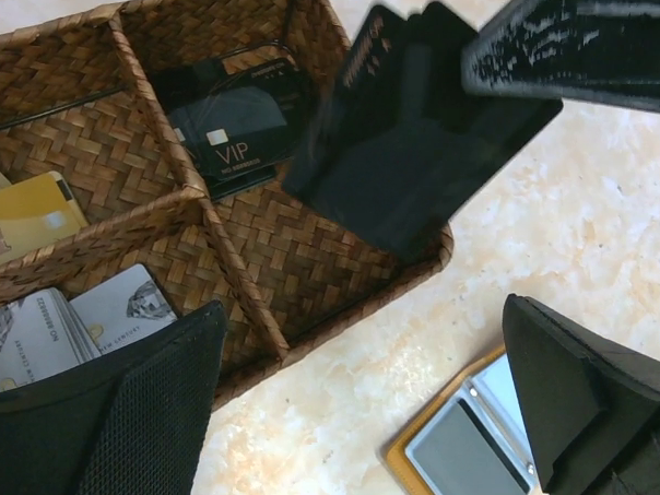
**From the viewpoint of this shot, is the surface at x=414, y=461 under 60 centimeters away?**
Yes.

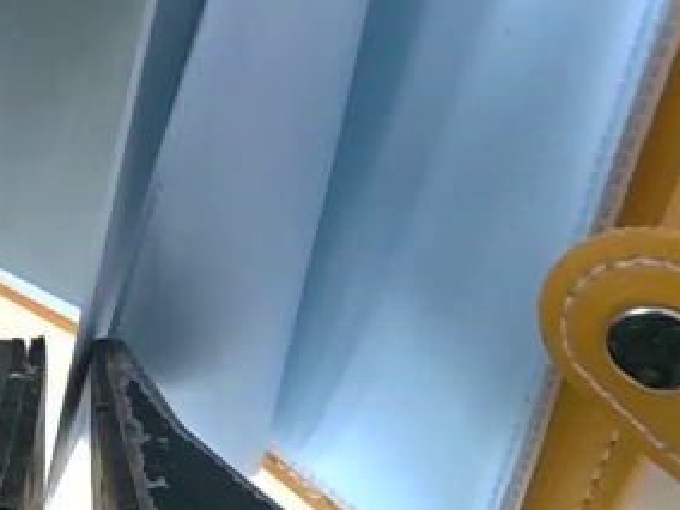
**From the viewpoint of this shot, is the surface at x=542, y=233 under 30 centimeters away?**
Yes.

